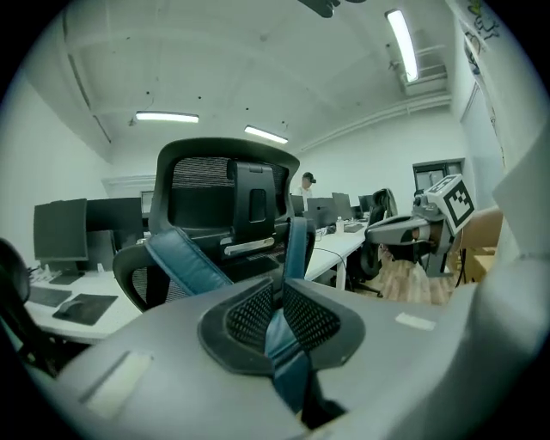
the point at (198, 285) vs the chair at (228, 202), which is further away
Answer:
chair at (228, 202)
Which one is closer to the lens, the point at (286, 139) or the point at (247, 169), in this image?
Answer:
point at (247, 169)
In this image, which is closer: the point at (230, 243) or the point at (262, 260)?
Answer:
point at (230, 243)
From where this photo was taken, how far away is the point at (370, 236) in centimeters? Digits only.
Answer:
19.4
